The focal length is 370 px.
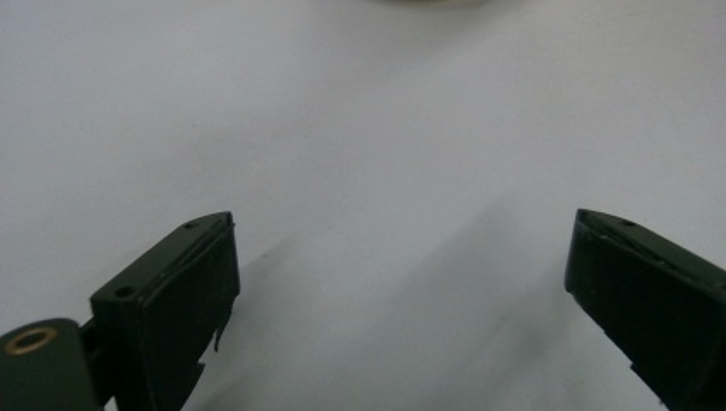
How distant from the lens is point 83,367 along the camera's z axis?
0.05 meters

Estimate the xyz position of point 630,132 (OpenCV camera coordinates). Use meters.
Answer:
(0.104, -0.029, 0.144)

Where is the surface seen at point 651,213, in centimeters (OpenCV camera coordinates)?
(10.0, 0.3, 12.8)

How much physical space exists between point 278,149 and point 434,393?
0.09 meters

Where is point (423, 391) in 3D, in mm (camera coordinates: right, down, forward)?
(16, 50, 99)

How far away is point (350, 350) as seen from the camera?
4.04 inches

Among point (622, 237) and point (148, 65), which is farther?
point (148, 65)

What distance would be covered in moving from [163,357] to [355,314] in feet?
0.18

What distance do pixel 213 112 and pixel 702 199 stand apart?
0.18m

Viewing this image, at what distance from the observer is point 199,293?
7.3 cm

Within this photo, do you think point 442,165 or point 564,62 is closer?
point 442,165

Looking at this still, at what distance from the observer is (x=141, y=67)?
0.15 meters

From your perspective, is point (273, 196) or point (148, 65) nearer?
point (273, 196)

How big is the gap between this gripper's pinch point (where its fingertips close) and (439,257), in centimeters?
1.7

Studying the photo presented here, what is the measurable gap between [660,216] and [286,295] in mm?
128

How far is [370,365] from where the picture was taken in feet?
0.33

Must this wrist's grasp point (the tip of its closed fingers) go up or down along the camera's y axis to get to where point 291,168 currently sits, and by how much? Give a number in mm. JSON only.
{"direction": "up", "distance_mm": 20}

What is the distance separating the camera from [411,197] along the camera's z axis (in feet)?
0.41

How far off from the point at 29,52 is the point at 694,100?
27.0 centimetres

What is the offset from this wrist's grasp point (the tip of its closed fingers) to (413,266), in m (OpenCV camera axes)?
(0.006, 0.011, 0.001)

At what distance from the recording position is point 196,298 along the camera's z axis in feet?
0.24

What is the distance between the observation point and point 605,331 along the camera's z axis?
0.260 ft

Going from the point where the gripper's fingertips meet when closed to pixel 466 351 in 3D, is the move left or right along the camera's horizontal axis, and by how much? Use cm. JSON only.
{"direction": "right", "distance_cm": 1.9}

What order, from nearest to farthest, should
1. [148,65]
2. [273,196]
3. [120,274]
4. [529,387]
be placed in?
[120,274] → [529,387] → [273,196] → [148,65]

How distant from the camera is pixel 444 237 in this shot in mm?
120

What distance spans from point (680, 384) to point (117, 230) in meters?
0.14

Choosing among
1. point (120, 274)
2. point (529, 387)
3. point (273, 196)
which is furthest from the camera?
point (273, 196)
